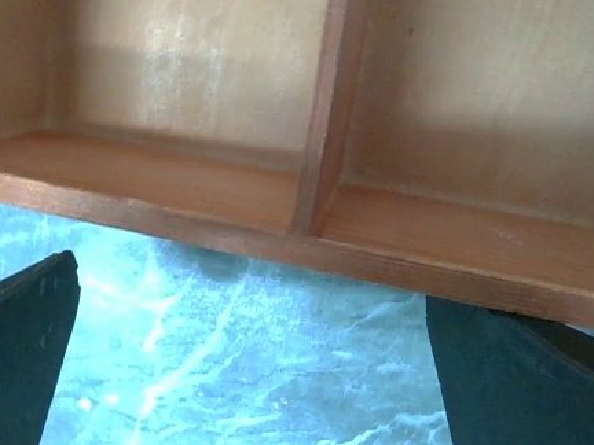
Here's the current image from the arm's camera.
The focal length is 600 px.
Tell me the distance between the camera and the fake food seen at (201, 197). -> I can't see the fake food here.
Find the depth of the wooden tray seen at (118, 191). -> 119 millimeters
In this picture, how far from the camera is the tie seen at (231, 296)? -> I don't see the tie anywhere in the frame.
